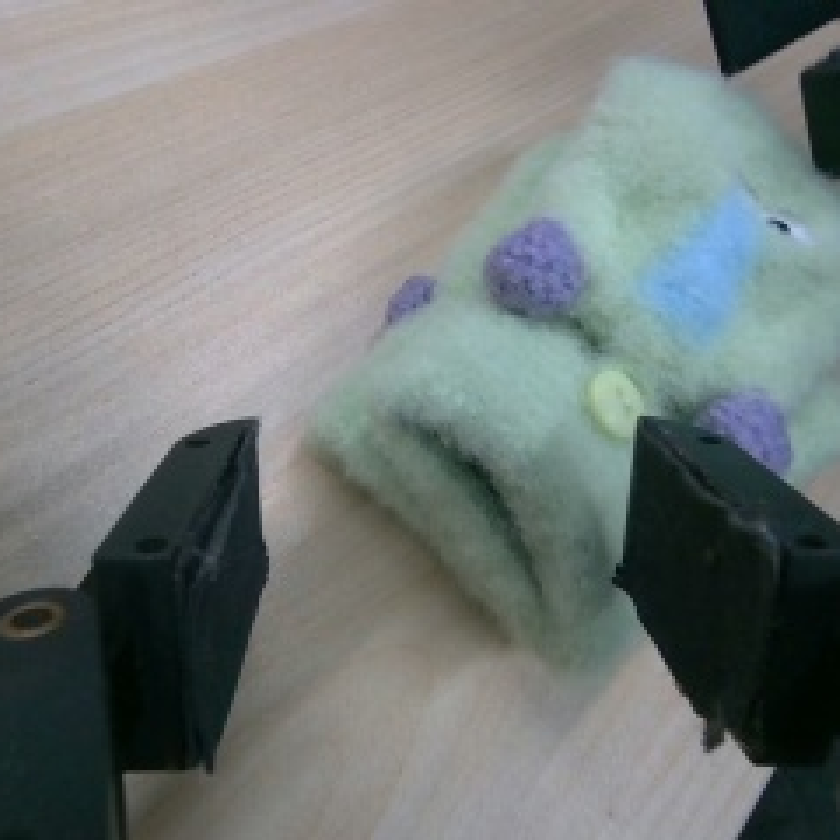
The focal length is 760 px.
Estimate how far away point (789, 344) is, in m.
0.128
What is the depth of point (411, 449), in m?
0.125
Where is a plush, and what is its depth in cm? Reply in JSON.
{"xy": [659, 285], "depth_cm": 12.4}
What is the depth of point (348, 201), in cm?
17.1
